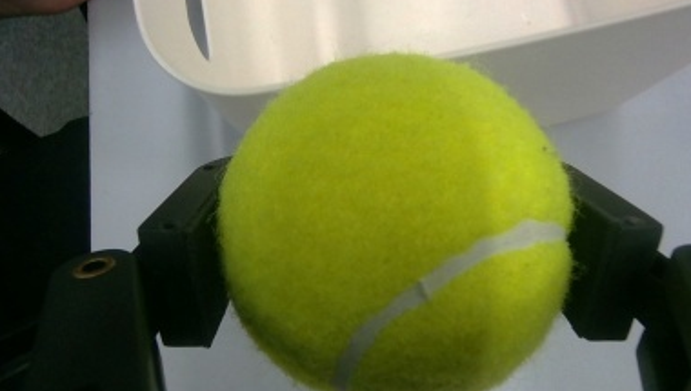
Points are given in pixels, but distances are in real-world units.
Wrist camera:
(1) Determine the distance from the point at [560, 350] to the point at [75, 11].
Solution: 140.1 cm.
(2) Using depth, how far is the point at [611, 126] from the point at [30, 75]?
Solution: 136.4 cm.
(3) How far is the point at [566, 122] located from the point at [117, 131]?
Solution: 31.4 cm.
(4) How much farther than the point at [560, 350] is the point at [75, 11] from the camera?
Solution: 88.3 cm.
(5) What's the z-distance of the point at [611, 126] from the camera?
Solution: 25.7 cm.
